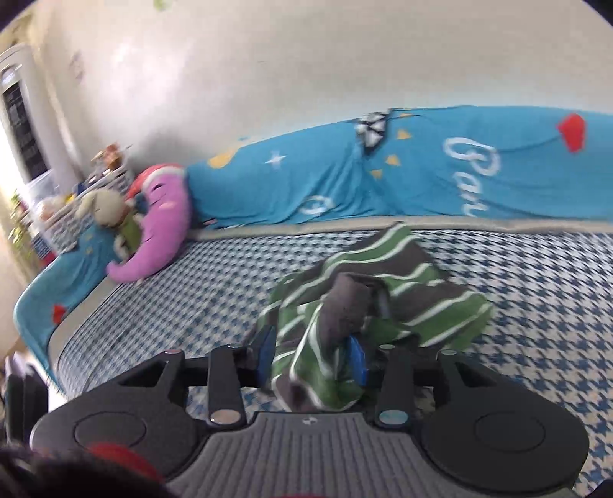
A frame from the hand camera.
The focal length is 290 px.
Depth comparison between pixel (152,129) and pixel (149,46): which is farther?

Pixel (152,129).

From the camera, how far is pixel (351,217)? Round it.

0.49 meters.

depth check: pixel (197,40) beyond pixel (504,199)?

Yes.

